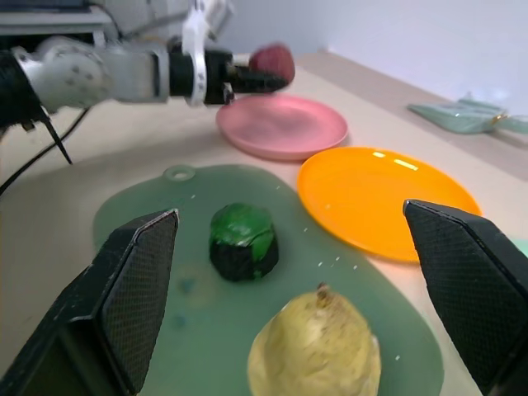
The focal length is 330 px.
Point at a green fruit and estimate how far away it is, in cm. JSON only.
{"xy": [318, 350], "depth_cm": 15.1}
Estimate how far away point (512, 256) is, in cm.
6.5
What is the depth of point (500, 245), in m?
0.067
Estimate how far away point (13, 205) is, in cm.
32.4
